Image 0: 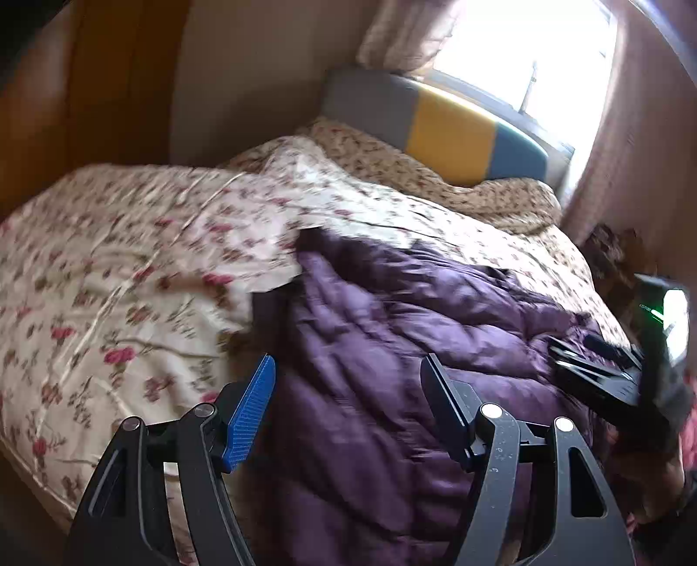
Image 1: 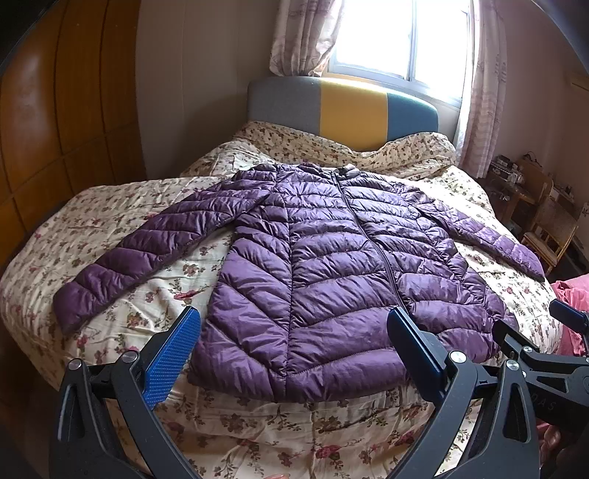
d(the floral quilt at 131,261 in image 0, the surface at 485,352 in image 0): 0.358m
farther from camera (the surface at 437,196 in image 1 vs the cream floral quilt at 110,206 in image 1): the surface at 437,196 in image 1
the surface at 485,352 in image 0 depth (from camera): 0.175m
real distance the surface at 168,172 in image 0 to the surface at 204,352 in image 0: 0.434m
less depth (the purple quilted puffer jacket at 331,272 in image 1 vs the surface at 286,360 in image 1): the surface at 286,360 in image 1
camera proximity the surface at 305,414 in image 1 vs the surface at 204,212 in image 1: the surface at 305,414 in image 1
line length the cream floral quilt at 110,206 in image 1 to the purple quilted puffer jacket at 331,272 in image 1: 0.603m
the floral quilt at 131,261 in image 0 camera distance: 0.229m
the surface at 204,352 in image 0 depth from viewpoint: 0.182m
